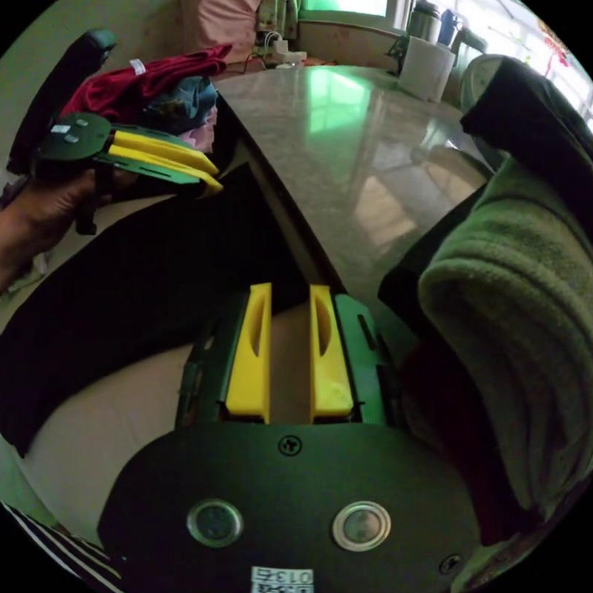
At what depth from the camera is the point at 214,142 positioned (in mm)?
276

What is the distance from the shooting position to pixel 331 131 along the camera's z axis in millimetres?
259

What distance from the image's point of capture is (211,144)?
10.77 inches

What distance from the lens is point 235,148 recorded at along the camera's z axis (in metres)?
0.288

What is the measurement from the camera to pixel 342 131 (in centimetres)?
26.0

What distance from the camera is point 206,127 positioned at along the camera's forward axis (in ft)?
0.891
